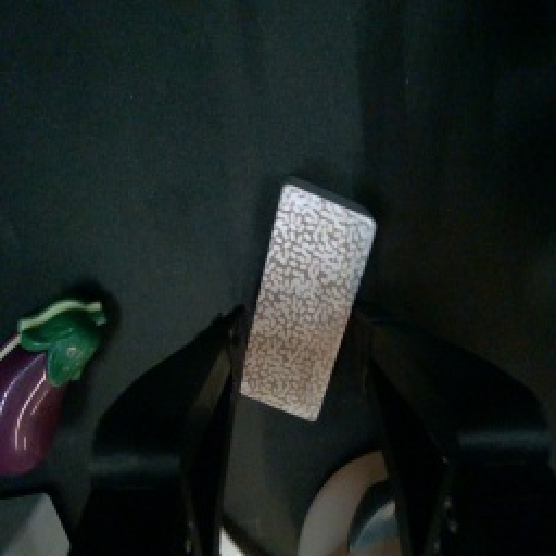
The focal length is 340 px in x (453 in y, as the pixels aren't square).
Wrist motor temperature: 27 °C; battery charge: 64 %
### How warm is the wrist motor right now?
27 °C

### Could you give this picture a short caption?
A gripper's dark fingers reach around a speckled, pale rectangular block on a dark surface.

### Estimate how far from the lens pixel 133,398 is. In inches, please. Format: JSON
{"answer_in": 3.1}

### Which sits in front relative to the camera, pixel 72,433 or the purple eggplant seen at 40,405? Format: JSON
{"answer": "purple eggplant seen at 40,405"}

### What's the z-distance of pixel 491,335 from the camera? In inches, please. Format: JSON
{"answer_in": 6.3}

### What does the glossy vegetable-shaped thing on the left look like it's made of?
Shiny plastic, it seems

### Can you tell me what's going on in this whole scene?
Two black gripper fingers are positioned on either side of a pale rectangular object with a speckled pattern, on a dark surface. A toy-like eggplant with a green top sits at the left edge. Along the bottom, a pale rounded object and a light-coloured corner of something else are partly in view.

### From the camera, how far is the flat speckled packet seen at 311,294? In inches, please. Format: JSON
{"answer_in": 5.6}

